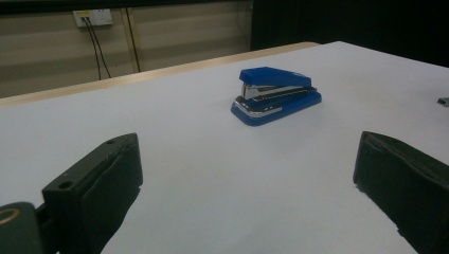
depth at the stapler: 12.0 in
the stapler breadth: 2.7 in
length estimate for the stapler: 4.5 in
